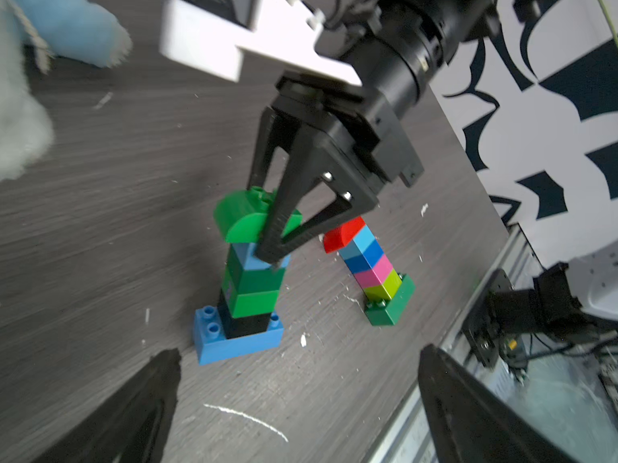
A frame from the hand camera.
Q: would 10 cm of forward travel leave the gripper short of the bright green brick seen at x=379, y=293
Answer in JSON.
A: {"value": true}
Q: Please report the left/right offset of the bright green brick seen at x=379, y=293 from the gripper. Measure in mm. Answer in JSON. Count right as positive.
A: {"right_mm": 93}
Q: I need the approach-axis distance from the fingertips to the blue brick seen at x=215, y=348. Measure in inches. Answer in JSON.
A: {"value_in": 2.5}
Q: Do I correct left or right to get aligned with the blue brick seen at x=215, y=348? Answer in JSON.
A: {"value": "left"}
